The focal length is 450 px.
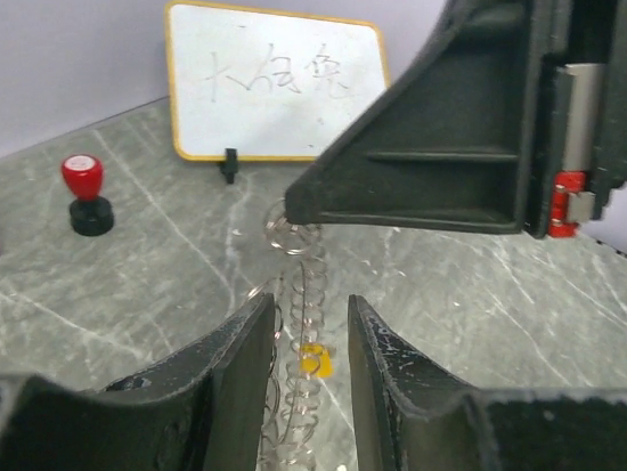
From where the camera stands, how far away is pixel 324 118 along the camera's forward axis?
599mm

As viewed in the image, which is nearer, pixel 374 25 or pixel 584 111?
pixel 584 111

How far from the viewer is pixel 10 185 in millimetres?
484

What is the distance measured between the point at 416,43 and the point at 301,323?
1.605 ft

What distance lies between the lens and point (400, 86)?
5.48 inches

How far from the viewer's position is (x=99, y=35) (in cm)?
56.4

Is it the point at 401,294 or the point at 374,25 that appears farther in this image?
the point at 374,25

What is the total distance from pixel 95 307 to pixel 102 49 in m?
0.356

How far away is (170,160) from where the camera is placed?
567 millimetres

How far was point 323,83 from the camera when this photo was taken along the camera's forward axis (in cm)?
61.0

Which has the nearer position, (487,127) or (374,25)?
(487,127)

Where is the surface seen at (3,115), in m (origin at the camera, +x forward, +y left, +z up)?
(0.517, 0.350, 0.135)

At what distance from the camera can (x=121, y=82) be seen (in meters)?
0.625

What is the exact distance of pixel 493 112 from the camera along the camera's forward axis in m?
0.139

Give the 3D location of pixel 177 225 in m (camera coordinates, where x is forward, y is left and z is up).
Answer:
(0.485, 0.146, 0.011)

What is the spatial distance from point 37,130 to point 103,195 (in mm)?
148

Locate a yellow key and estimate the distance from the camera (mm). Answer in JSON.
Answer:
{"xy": [316, 363], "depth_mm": 390}

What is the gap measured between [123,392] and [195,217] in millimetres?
444

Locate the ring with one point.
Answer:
(298, 282)
